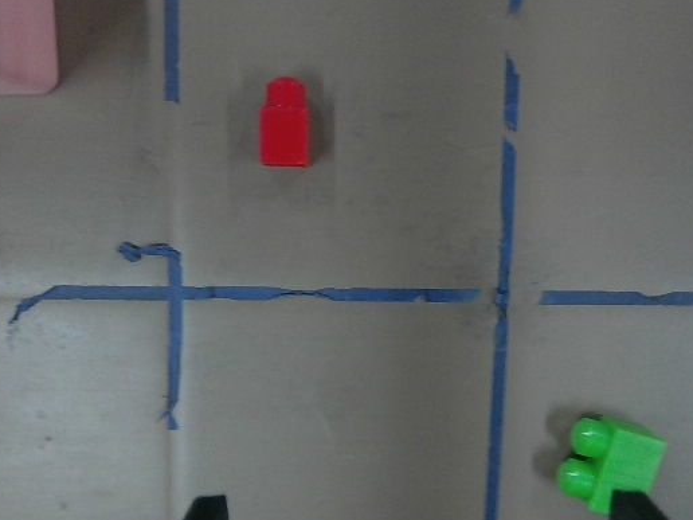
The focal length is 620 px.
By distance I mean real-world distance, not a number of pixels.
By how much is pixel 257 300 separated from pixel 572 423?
0.827 feet

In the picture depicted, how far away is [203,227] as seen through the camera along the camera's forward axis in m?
0.450

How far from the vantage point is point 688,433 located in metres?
0.459

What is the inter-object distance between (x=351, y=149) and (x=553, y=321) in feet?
0.634

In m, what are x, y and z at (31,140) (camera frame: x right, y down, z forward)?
(-0.219, -0.083, 0.446)

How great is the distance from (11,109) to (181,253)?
0.152 m

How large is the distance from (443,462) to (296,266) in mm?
184

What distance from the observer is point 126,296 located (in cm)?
45.4

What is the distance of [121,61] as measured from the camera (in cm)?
44.1

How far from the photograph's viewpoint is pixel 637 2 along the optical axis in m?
0.433

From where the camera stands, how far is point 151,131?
0.445 metres

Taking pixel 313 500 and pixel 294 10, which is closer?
pixel 294 10

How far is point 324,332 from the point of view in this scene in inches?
17.92

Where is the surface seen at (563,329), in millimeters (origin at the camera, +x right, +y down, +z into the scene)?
(160, 51, 453)

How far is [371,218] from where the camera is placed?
448mm

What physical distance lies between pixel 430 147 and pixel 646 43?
168 millimetres

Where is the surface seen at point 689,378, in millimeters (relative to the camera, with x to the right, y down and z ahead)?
(257, 88, 455)

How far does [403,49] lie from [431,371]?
0.756 feet

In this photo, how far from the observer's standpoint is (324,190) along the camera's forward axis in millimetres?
447

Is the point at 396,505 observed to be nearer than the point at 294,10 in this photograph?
No
